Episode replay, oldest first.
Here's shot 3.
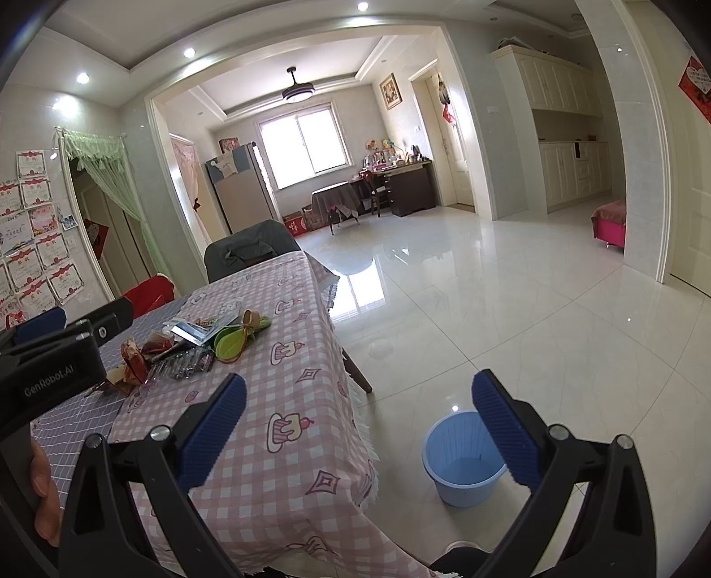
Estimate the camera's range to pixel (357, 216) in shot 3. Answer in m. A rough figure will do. approximately 4.3 meters
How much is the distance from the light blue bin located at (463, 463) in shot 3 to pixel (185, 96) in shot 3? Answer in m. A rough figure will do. approximately 4.1 meters
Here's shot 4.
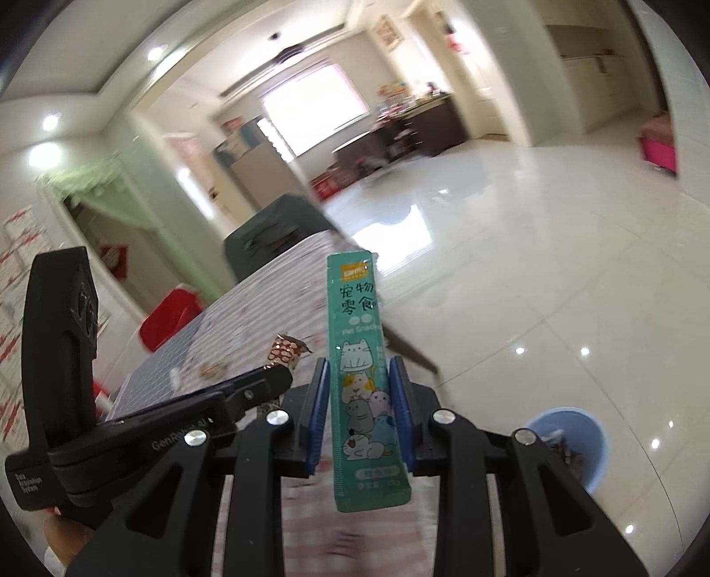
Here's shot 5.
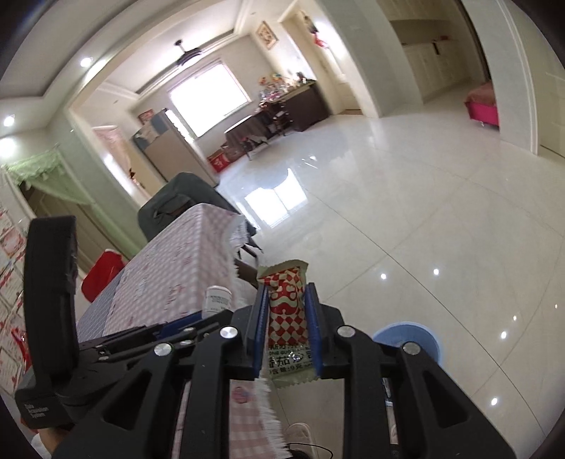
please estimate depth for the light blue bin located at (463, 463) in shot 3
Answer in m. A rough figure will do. approximately 0.7 meters
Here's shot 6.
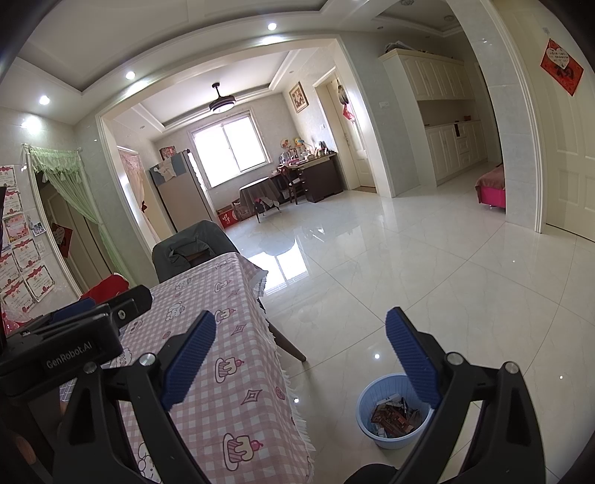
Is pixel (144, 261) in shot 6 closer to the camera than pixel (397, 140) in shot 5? no
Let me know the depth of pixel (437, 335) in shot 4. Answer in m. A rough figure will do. approximately 1.2 meters
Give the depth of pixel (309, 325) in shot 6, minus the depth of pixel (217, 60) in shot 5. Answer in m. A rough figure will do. -2.2 meters
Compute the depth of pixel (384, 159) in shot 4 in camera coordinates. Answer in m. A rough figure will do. approximately 3.7 meters
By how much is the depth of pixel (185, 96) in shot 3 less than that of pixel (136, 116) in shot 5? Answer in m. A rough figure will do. 1.2 meters
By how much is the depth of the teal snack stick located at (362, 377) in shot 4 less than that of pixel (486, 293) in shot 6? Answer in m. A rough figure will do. 0.9 meters
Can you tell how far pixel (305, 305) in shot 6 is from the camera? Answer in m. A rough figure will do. approximately 1.6 meters
